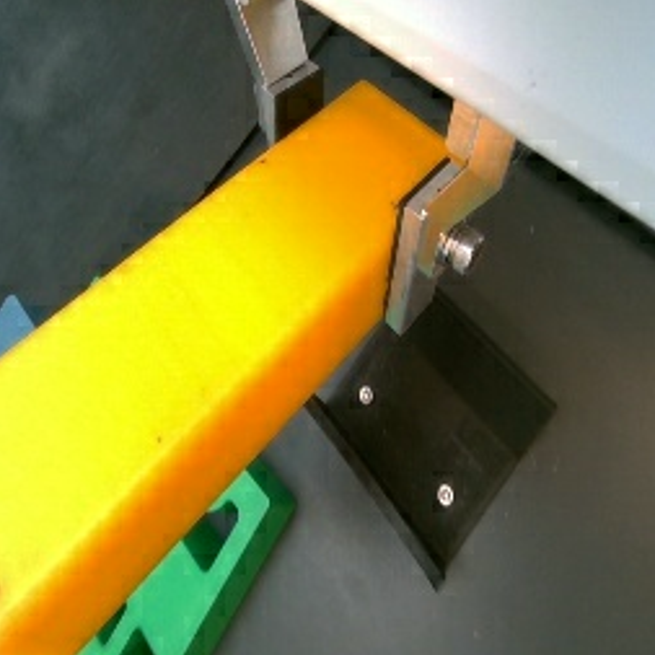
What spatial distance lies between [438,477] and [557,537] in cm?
7.7

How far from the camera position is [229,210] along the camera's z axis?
0.405 ft

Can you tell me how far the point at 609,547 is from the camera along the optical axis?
248 millimetres

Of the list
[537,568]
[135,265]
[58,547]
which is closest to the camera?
[58,547]

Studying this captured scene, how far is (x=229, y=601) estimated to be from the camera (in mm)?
281

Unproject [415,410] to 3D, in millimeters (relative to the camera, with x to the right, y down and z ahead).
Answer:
(64, 45, 294)

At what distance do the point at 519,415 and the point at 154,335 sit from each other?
0.231 meters

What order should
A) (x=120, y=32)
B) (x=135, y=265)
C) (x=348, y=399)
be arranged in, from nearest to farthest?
(x=135, y=265) < (x=348, y=399) < (x=120, y=32)

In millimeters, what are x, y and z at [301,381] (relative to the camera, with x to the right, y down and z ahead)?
(-8, 12, 120)

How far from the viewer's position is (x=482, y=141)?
0.337 ft

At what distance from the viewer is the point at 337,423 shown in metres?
0.287

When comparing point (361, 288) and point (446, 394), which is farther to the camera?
point (446, 394)

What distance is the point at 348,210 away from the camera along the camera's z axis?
0.413 feet

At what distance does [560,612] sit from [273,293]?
0.249 m

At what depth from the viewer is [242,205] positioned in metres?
0.125

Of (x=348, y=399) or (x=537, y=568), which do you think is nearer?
(x=537, y=568)

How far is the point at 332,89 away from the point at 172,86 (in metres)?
0.152

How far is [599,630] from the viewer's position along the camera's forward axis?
240 millimetres

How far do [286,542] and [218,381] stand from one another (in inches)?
9.18

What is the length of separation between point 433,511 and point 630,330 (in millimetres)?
162

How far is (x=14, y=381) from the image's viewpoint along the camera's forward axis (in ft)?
0.318

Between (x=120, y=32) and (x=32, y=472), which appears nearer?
(x=32, y=472)

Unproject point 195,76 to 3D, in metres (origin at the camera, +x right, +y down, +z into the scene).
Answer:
(-0.123, -0.176, 0.375)
